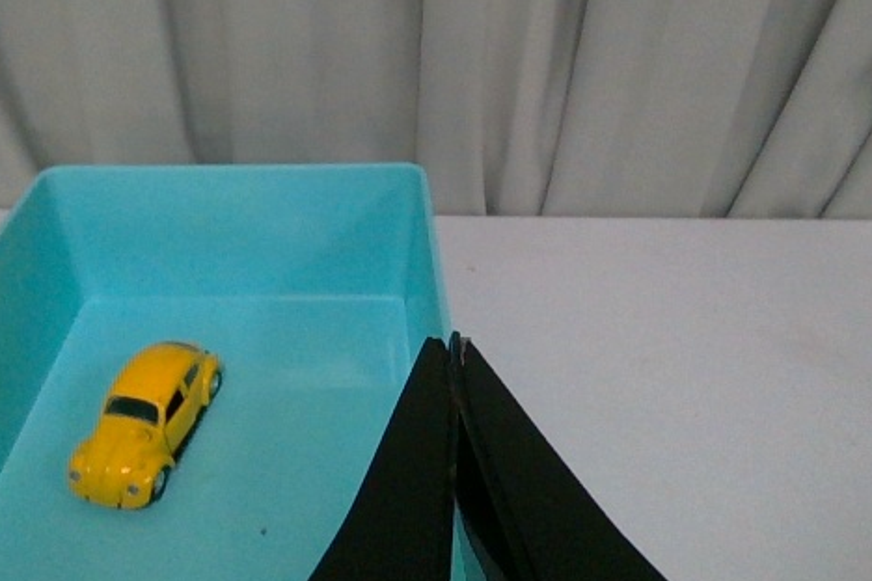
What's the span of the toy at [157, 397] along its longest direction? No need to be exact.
9 centimeters.
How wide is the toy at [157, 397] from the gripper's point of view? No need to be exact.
4 centimeters.
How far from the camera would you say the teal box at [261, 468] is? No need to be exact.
39 centimeters.
